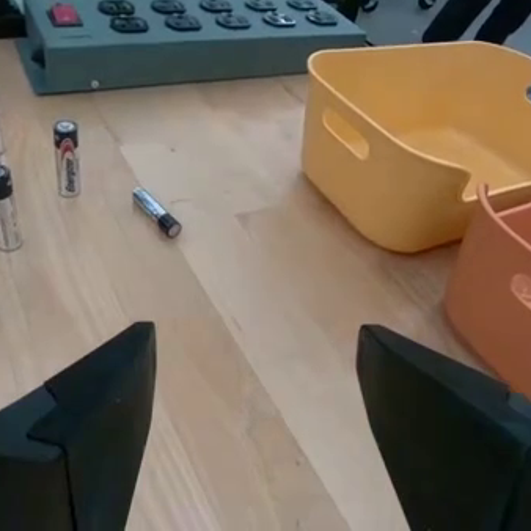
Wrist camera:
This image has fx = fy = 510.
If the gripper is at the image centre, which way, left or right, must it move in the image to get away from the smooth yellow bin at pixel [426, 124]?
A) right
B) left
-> B)
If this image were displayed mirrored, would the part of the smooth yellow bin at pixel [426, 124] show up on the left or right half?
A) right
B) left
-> B)
